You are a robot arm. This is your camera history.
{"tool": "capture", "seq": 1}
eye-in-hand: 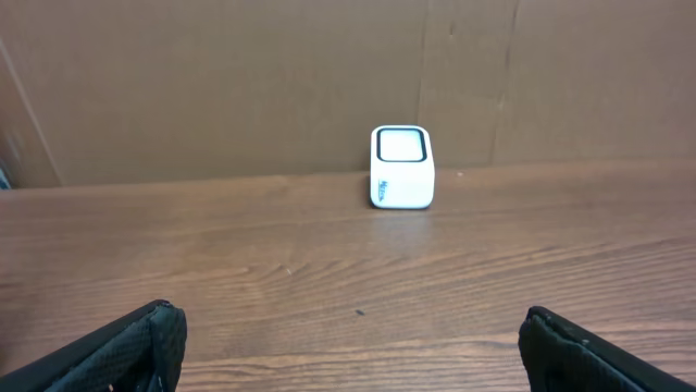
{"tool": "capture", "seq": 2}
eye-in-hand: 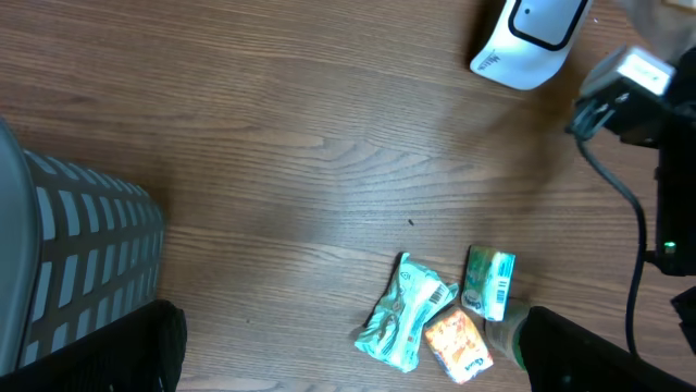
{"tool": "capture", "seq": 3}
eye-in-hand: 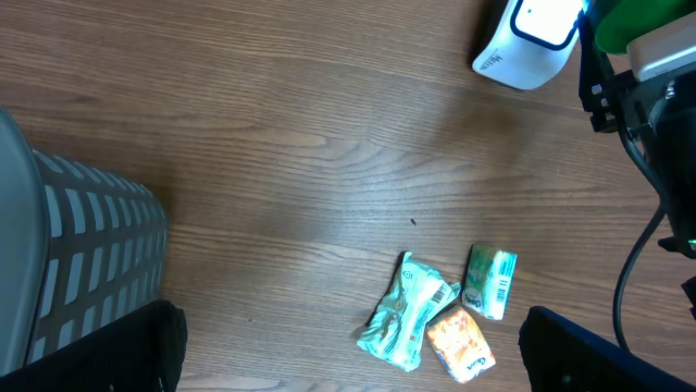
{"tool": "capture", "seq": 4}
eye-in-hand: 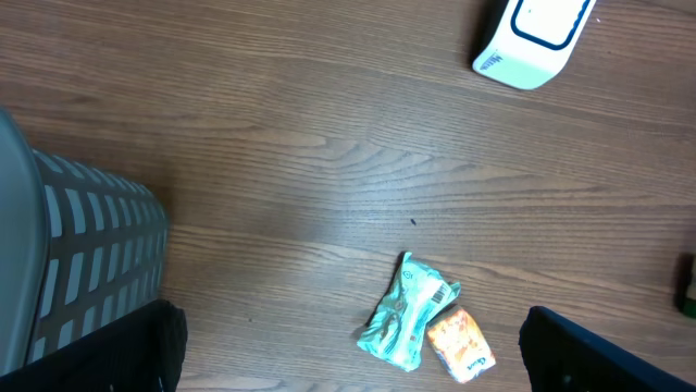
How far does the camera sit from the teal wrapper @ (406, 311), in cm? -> 39.2 cm
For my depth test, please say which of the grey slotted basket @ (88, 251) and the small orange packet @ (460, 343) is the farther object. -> the small orange packet
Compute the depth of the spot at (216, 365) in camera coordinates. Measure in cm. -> 39.4 cm
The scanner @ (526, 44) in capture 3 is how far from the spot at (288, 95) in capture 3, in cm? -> 26.8 cm
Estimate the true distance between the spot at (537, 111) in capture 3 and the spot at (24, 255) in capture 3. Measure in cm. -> 49.9 cm
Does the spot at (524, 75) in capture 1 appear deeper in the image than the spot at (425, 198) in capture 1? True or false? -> true
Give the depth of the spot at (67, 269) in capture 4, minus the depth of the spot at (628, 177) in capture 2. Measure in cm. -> -29.0 cm
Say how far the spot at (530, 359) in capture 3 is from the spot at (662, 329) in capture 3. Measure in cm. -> 54.8 cm
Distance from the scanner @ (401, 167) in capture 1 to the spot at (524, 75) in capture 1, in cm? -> 29.0 cm
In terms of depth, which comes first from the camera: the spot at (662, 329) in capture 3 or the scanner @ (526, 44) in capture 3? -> the scanner @ (526, 44) in capture 3
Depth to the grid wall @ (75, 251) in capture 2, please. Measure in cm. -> 18.4 cm
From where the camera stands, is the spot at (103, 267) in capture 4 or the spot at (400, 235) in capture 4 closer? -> the spot at (103, 267) in capture 4
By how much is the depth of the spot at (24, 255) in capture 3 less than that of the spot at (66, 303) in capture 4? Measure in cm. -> 4.3 cm
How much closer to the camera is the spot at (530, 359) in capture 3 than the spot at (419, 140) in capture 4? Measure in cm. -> 33.5 cm
